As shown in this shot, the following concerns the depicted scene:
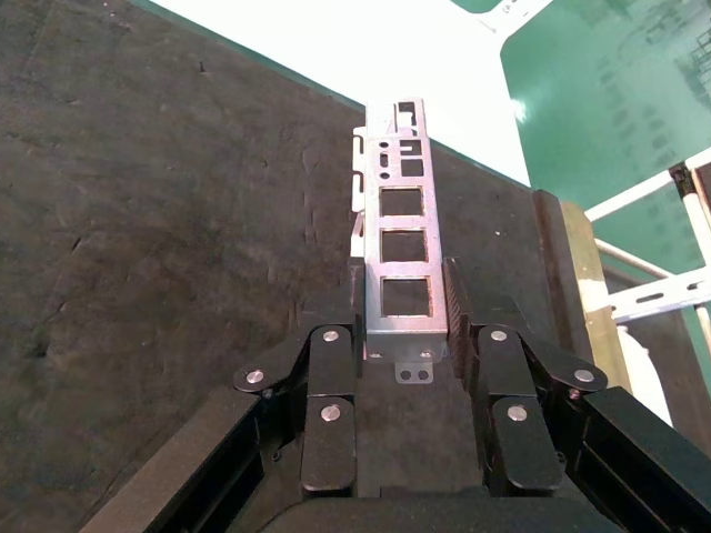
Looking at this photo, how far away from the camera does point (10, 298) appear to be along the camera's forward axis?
6.21 inches

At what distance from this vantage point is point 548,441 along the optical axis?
8.5 cm

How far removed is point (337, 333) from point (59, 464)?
98 millimetres

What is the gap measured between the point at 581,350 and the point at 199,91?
0.905 ft

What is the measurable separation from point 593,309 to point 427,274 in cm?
23.6

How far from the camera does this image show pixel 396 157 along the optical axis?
0.186 metres

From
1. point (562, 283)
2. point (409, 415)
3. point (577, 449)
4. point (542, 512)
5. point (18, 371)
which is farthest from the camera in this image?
point (562, 283)

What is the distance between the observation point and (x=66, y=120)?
187 mm

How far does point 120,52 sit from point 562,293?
0.292m

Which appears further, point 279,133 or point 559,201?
point 559,201

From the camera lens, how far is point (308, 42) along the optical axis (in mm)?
326

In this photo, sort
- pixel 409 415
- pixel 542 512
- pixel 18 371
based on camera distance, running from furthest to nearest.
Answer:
1. pixel 409 415
2. pixel 18 371
3. pixel 542 512

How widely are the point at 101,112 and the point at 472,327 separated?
16.8 centimetres

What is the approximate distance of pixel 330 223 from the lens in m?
0.243

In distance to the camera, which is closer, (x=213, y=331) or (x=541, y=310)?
(x=213, y=331)

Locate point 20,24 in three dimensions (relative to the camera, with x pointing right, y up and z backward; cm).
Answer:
(-12.8, 9.3, -19.1)

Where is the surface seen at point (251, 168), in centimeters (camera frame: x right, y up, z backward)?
(-4.8, 4.6, -22.8)

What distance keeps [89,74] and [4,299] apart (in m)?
0.098

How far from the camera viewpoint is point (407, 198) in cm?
18.1

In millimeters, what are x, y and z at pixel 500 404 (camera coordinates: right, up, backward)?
(29, -27, -94)

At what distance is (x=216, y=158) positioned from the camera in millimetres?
219

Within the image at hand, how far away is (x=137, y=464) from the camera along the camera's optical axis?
0.519ft

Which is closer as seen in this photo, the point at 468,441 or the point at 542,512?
the point at 542,512
